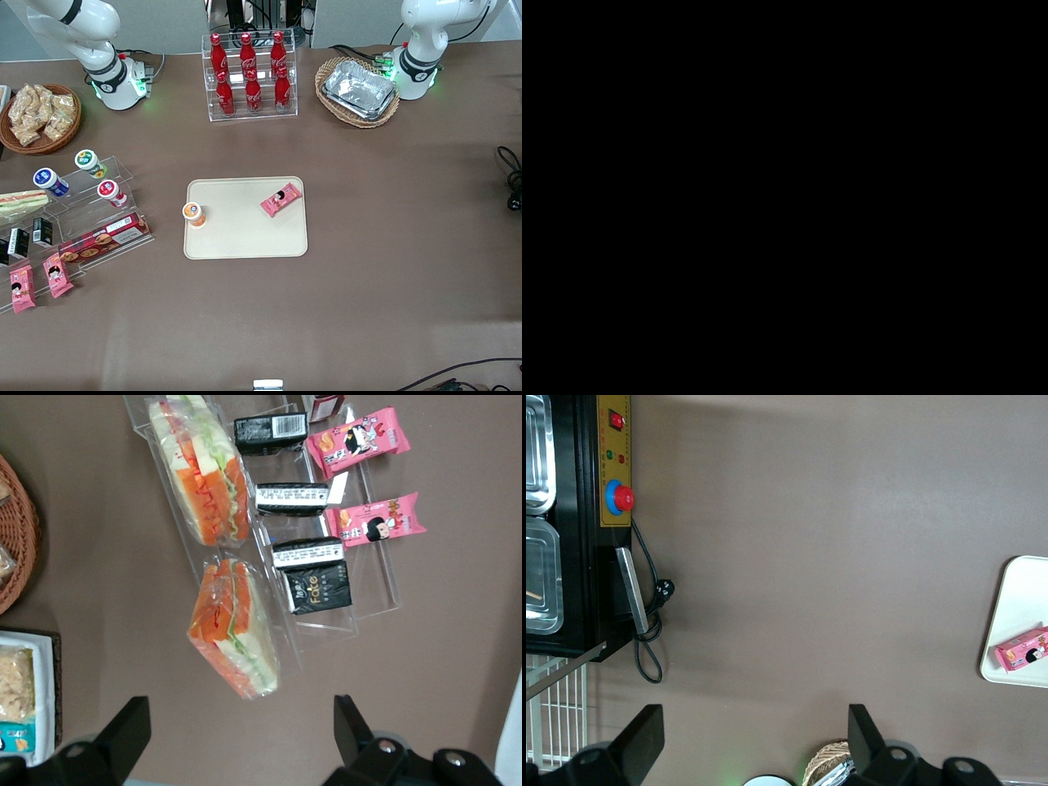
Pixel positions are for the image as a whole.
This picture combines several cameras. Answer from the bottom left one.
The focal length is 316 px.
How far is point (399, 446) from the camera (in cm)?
38.6
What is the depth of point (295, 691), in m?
0.505
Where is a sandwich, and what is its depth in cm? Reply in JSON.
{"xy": [232, 626], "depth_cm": 23.1}
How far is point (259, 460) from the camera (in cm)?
43.9
